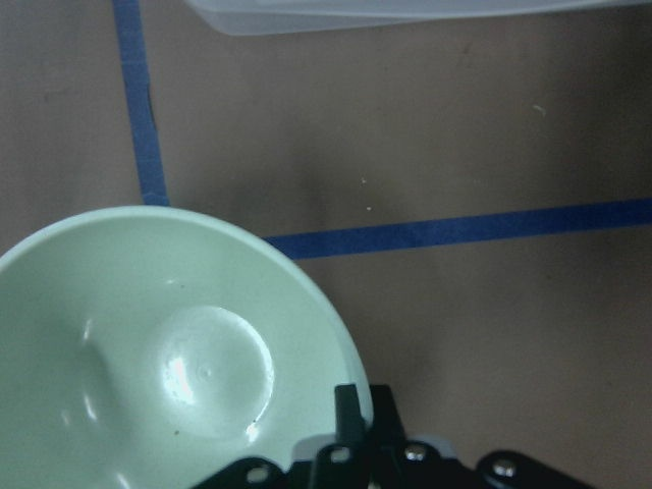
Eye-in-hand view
1. What's the as-the-crow-flies distance from point <42, 402> to point <357, 143>, in inches?
5.6 inches
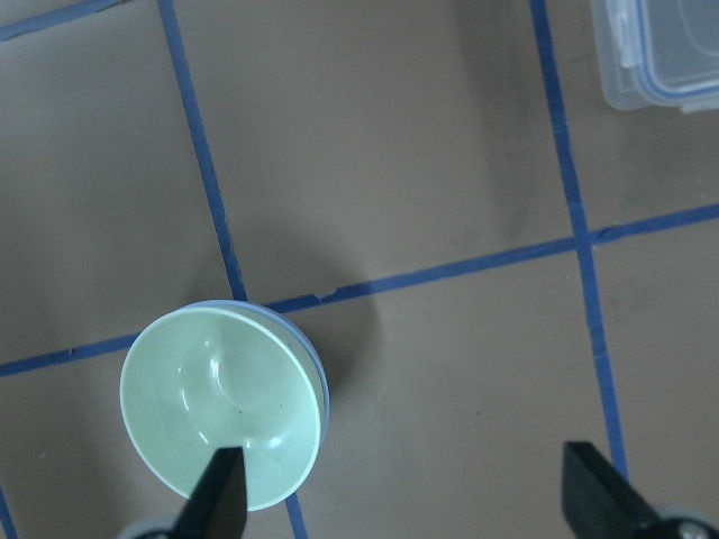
2. What's the as-the-crow-flies distance from point <15, 343> to point <369, 310>, in inches?
10.8 inches
